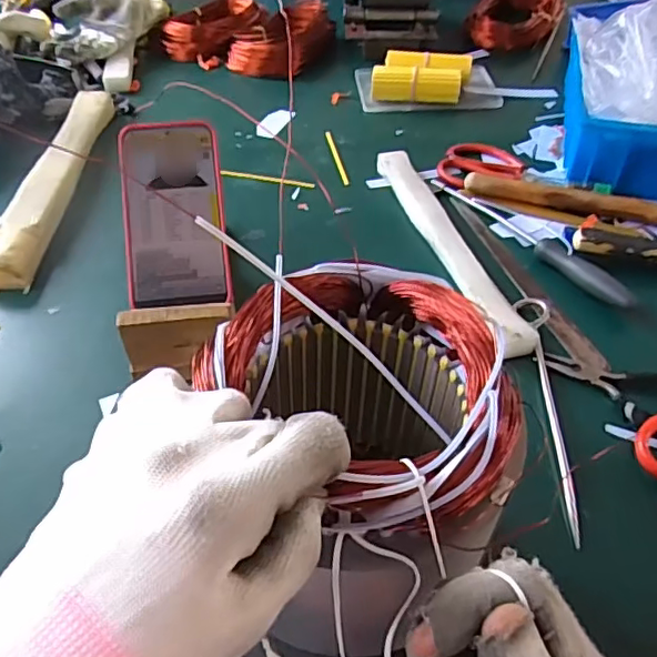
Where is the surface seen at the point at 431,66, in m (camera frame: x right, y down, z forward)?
(0.129, -0.329, 0.790)

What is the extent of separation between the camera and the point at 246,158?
2.320ft

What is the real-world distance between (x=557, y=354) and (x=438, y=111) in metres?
0.412

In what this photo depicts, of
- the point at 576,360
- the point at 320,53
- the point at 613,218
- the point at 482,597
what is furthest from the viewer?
the point at 320,53

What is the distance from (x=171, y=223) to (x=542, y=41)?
0.671 m

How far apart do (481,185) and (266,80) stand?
1.270 ft

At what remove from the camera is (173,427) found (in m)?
0.201

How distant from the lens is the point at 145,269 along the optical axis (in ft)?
1.660

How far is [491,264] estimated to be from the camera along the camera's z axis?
1.895ft

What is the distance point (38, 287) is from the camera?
55.6cm

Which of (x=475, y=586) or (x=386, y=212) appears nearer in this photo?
(x=475, y=586)

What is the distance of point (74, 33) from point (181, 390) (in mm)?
805

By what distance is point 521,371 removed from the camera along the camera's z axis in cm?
49.4

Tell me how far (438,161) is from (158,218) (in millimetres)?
329

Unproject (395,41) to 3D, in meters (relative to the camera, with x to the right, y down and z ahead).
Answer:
(0.094, -0.403, 0.887)

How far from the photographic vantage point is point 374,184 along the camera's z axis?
67.6cm

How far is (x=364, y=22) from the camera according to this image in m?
0.899

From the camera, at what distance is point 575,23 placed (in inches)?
28.82

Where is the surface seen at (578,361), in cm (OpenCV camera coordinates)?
(19.8, 2.6, 49.8)

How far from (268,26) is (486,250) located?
549 mm

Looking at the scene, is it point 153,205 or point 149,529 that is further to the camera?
point 153,205

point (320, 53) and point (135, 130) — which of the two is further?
point (320, 53)

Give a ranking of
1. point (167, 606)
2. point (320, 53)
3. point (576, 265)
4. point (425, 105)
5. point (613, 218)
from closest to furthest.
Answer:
point (167, 606) < point (576, 265) < point (613, 218) < point (425, 105) < point (320, 53)
